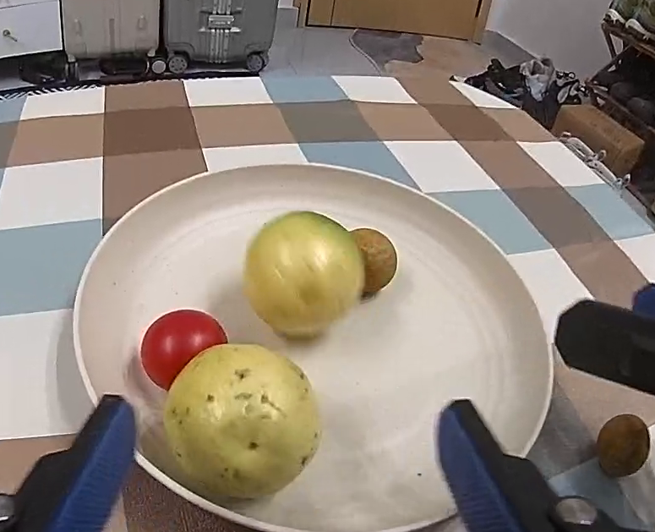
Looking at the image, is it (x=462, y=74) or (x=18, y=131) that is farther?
(x=462, y=74)

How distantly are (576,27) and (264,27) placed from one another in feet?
4.180

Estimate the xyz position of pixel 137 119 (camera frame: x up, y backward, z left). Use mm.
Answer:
(105, -344, 135)

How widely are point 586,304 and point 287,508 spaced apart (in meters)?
0.113

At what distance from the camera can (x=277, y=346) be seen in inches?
8.50

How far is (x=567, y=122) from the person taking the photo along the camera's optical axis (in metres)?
1.350

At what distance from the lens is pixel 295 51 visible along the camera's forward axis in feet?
5.761

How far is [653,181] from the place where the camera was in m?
1.331

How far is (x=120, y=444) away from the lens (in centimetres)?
9.6

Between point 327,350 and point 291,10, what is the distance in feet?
6.645

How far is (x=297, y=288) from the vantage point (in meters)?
0.190

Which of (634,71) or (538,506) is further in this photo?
(634,71)

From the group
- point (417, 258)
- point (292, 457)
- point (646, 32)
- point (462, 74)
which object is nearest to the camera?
point (292, 457)

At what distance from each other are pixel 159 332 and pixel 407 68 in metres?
1.803

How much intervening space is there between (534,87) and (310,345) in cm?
173.0

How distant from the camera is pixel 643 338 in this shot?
0.113 meters

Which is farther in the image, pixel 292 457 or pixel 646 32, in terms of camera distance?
pixel 646 32

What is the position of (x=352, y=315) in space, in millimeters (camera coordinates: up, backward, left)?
(-22, -236, -12)

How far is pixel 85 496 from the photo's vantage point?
0.078 m

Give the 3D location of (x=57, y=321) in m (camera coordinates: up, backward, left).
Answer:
(-0.025, -0.207, 0.119)

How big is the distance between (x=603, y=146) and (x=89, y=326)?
142.7 cm

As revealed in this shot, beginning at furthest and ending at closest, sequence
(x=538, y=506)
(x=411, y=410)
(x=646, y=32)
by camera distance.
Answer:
(x=646, y=32), (x=411, y=410), (x=538, y=506)

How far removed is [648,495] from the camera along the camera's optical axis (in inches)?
7.35
